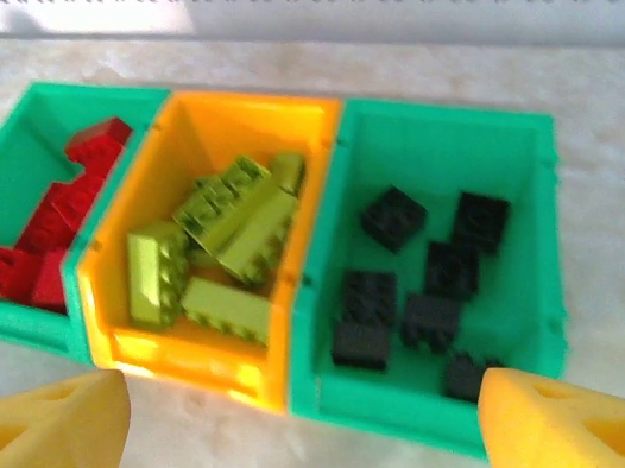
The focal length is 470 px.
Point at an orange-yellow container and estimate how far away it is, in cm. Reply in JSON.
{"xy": [202, 128], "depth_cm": 33.4}
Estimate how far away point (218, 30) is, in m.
0.47
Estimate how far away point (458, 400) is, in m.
0.24
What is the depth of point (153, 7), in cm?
46.5
